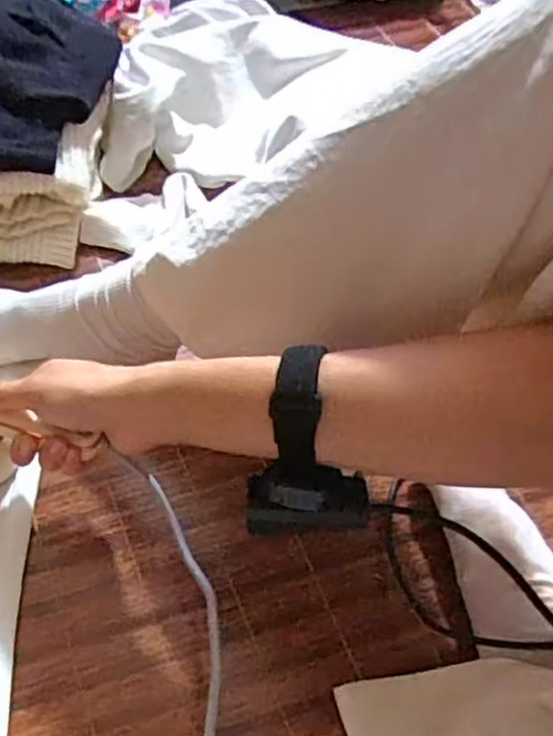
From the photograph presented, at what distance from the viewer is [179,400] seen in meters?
0.409

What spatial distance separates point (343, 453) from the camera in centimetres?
38.6

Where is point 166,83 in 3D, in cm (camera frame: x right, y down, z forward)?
(-11.3, -26.2, 70.5)

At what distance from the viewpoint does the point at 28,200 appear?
0.644m

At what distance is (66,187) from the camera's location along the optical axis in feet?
2.080

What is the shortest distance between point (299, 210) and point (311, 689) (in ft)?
1.026

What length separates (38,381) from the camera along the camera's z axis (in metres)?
0.429

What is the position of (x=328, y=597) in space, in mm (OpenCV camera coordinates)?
(35, 172, 518)

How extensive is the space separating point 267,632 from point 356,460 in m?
0.183

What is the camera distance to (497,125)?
0.352 m

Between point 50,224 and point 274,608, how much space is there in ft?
1.304

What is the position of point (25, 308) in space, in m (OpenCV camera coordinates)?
(-0.202, -0.045, 0.545)

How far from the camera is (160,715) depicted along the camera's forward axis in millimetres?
443

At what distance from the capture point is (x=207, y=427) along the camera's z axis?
415 mm

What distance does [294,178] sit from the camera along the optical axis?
0.427m
